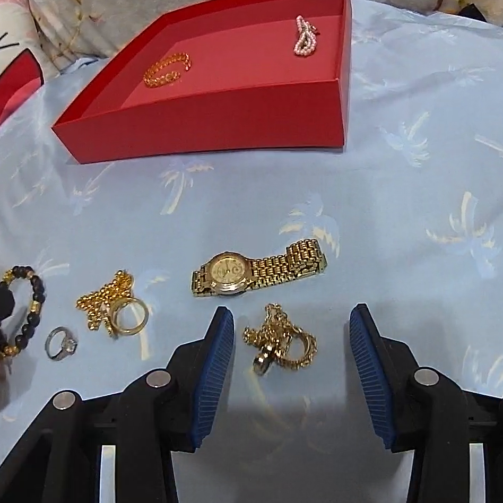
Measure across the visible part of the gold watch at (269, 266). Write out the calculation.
Actual span ≈ 6.5 cm
Opposite edges: (191, 279), (325, 258)
Span in the image = √((325 - 191)² + (279 - 258)²) = 136 px
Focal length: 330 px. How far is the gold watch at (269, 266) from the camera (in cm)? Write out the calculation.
Distance = focal length × actual span / span in the image = 330 × 6.5 / 136 = 15.8 cm
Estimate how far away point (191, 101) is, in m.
0.184
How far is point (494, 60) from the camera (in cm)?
23.9
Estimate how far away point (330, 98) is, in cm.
17.1
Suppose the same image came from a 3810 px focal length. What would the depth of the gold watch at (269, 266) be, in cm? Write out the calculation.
Distance = focal length × actual span / span in the image = 3810 × 6.5 / 136 = 182.1 cm
